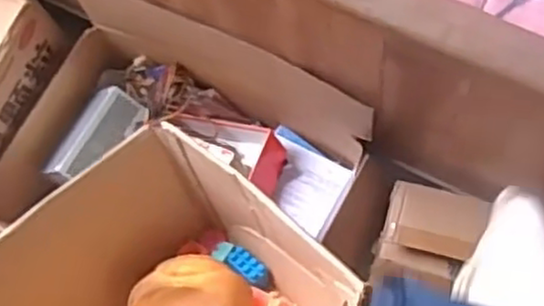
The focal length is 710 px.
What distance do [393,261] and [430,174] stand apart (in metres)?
0.214

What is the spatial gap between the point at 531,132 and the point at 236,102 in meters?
0.566

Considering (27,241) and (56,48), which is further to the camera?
(56,48)

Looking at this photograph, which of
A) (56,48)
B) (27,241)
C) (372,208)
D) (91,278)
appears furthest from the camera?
(56,48)

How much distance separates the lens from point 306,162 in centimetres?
116.2

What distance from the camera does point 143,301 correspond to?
0.902 m

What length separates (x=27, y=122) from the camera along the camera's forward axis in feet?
3.736

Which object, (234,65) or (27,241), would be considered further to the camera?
(234,65)

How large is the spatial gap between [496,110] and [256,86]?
0.515 m

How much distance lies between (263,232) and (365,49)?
0.881 feet

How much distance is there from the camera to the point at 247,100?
1192 millimetres

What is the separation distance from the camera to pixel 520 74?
0.625 meters

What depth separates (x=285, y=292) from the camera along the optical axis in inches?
36.73

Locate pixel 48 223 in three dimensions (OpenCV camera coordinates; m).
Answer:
(-0.257, 0.081, 0.843)

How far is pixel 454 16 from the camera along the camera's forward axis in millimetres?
618

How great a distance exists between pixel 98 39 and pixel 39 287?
0.438m

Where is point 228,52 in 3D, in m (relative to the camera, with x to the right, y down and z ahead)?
(-0.069, -0.161, 1.148)

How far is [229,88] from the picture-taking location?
1.180 metres

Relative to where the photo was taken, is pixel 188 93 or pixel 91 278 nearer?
pixel 91 278

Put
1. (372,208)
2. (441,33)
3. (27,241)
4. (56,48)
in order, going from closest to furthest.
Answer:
(441,33) → (27,241) → (372,208) → (56,48)

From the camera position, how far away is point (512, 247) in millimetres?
446

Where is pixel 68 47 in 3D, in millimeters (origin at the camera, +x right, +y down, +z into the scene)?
(-327, -169, 1174)

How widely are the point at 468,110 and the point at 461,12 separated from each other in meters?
0.190
